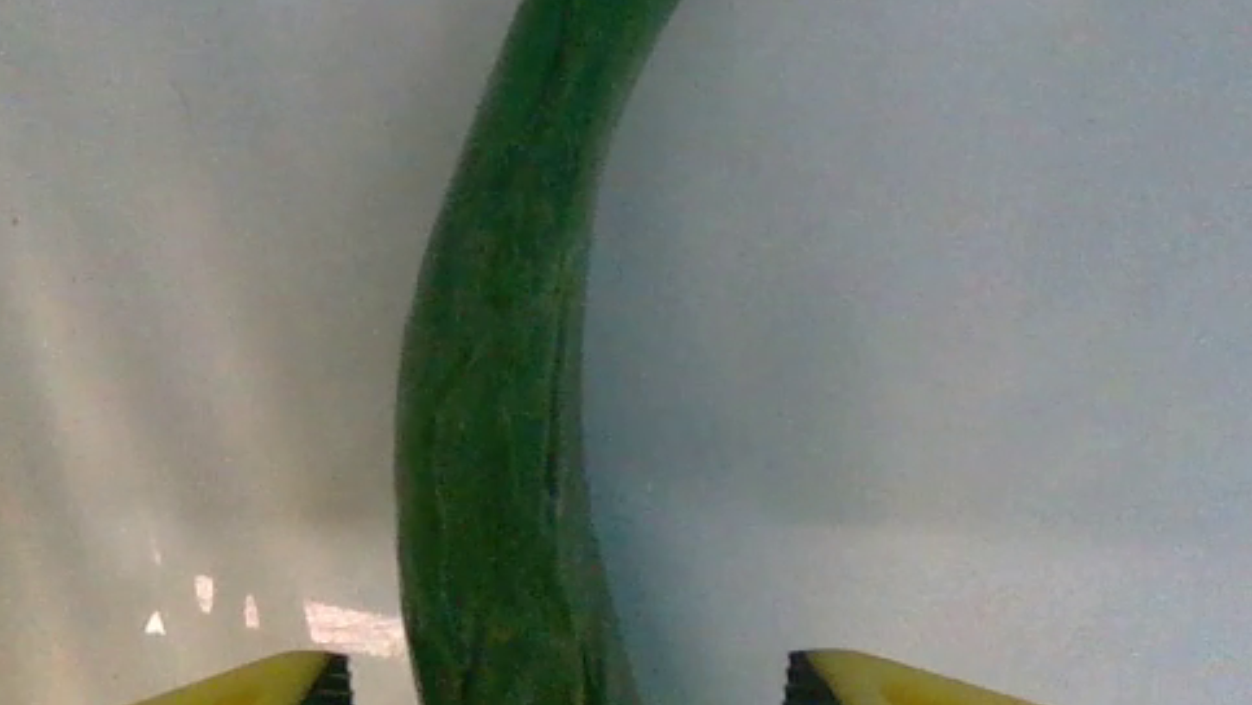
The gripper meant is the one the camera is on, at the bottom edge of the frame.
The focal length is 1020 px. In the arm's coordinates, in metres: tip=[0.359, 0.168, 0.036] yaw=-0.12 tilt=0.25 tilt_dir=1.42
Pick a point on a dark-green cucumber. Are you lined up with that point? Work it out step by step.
Dark-green cucumber: pixel (527, 397)
Where the gripper would land: (568, 703)
Offset right in the image ~ -0.003 m
Offset up in the image ~ 0.029 m
Image right, in the arm's axes = (cos(yaw), sin(yaw)) = (cos(-0.12), sin(-0.12)) = (0.993, -0.120)
Image up, in the arm's axes = (-sin(yaw), cos(yaw)) = (0.120, 0.993)
Move = offset right * image right + offset up * image up = -0.003 * (0.993, -0.120) + 0.029 * (0.120, 0.993) = (0.001, 0.029) m
New position = tip + move = (0.359, 0.168) + (0.001, 0.029) = (0.360, 0.197) m
Distance to move = sqrt(0.001**2 + 0.029**2) = 0.029 m
Lined up (within 0.02 m)? 0.029 >= 0.02, so no
